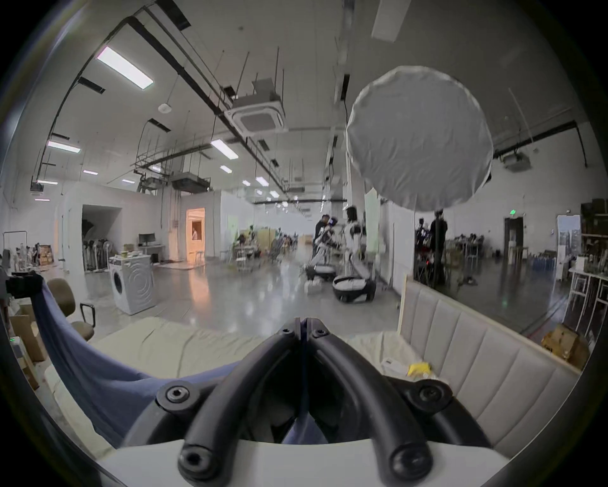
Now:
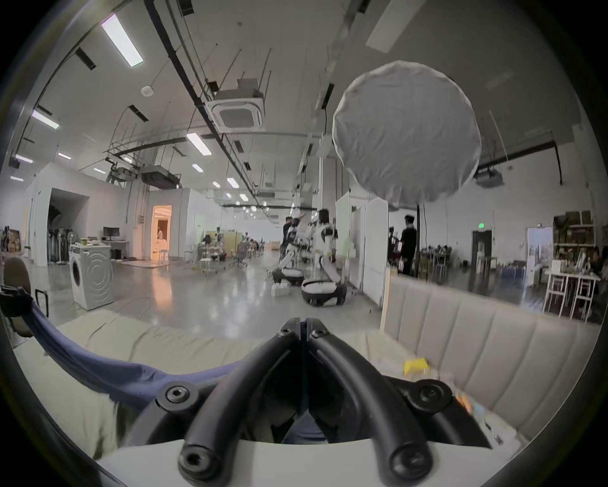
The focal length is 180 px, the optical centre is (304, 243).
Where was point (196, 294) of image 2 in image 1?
[233, 292]
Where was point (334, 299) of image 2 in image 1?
[364, 295]
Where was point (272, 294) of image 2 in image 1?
[305, 291]
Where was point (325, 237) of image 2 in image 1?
[353, 235]
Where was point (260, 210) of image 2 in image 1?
[292, 205]
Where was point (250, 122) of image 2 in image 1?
[271, 124]
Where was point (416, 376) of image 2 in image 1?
[418, 377]
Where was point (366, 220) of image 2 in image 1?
[394, 213]
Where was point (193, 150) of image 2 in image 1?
[220, 154]
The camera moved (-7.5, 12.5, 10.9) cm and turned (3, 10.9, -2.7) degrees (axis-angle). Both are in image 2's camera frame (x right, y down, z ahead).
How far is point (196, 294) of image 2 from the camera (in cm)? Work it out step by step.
Same point in image 1: (233, 292)
Lens distortion: too large to triangulate
Depth ≈ 287.1 cm
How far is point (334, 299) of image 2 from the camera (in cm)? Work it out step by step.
Same point in image 1: (364, 295)
Lens distortion: small
Corrected for the turn = (364, 295) rotated by (-3, -10.9, 2.7) degrees = (326, 305)
Shift in x = 326 - 334 = -8 px, too small to triangulate
Depth ≈ 277.3 cm
